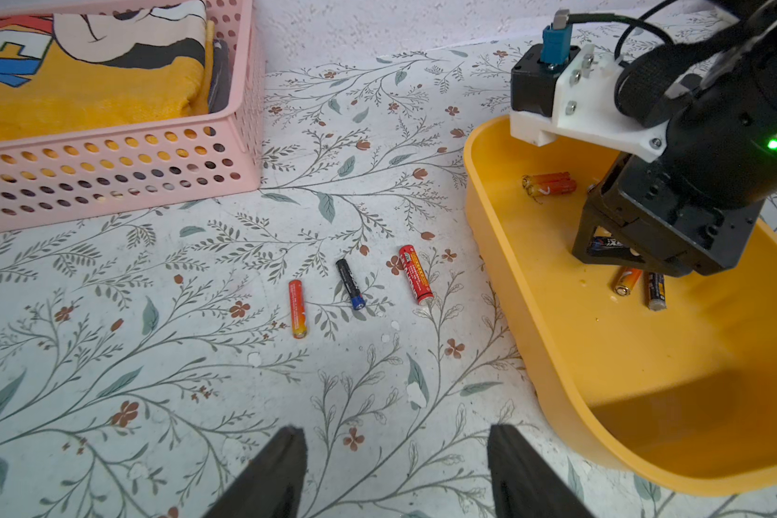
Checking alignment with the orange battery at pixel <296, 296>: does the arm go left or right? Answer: left
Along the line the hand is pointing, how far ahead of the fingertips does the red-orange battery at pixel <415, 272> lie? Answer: about 156 mm
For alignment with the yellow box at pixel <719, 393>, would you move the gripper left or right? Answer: right
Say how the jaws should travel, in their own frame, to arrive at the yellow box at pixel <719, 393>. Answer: right by 205 mm, down by 76 mm, forward by 84 mm
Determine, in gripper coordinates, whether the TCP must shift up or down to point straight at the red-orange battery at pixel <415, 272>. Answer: down
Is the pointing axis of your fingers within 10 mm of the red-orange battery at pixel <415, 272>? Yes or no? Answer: no
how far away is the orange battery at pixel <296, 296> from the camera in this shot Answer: about 240 mm
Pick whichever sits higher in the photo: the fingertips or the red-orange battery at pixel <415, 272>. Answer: the red-orange battery at pixel <415, 272>
